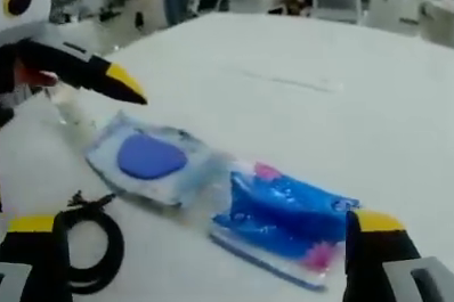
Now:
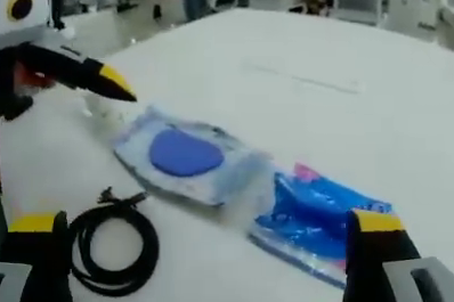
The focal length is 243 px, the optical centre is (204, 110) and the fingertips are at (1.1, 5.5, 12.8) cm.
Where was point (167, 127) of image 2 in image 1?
[135, 131]
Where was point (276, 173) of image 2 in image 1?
[232, 173]
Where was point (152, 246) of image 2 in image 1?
[117, 245]
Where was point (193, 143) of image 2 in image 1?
[159, 146]
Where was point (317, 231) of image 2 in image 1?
[275, 230]
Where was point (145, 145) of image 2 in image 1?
[114, 150]
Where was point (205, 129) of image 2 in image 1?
[172, 133]
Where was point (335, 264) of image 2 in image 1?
[297, 263]
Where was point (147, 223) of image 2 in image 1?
[114, 224]
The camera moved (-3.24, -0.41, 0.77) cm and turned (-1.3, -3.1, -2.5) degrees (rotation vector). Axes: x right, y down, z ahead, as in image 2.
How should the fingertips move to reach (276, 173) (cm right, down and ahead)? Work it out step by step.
Match in image 1: (232, 173)
Lens distortion: too large to triangulate
Depth: about 22.2 cm
Right of the camera: about 7.0 cm
Down from the camera: about 6.2 cm
From the fingertips = (right, down, depth) - fingertips = (7.0, 6.2, 22.2) - (1.1, 5.5, 12.8) = (5.9, 0.7, 9.4) cm
Between the fingers? no
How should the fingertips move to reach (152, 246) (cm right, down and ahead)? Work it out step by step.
Match in image 1: (117, 245)
Lens distortion: too large to triangulate
Depth: about 20.7 cm
Right of the camera: about -5.1 cm
Down from the camera: about 13.4 cm
From the fingertips = (right, down, depth) - fingertips = (-5.1, 13.4, 20.7) - (1.1, 5.5, 12.8) = (-6.2, 7.9, 7.9) cm
Between the fingers? no
